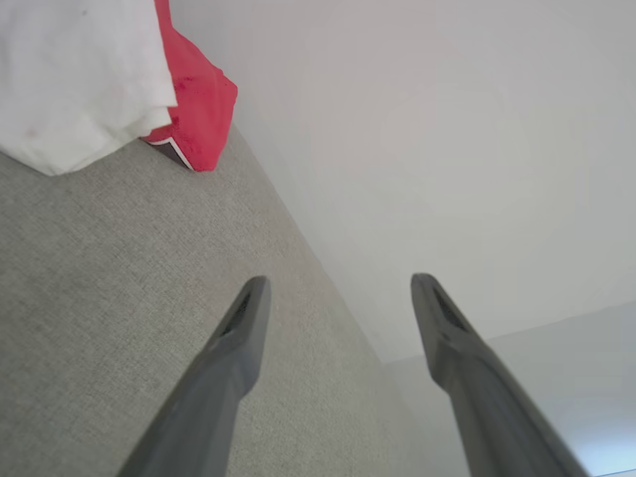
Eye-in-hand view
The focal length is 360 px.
Q: Say which is nearer to the lens: the spot at pixel 603,43 or the spot at pixel 597,193. Use a full sentence.
A: For the spot at pixel 603,43 versus the spot at pixel 597,193, closer to the camera is the spot at pixel 603,43.
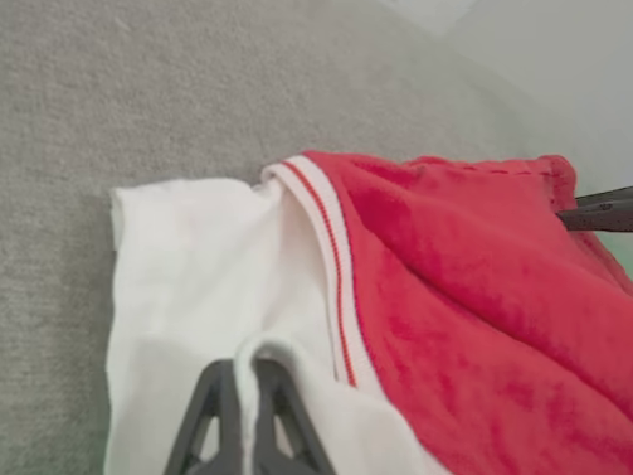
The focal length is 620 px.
Q: Say which is nearer to the lens: the spot at pixel 97,140 or the spot at pixel 281,1. Use a full sentence.
A: For the spot at pixel 97,140 versus the spot at pixel 281,1, closer to the camera is the spot at pixel 97,140.
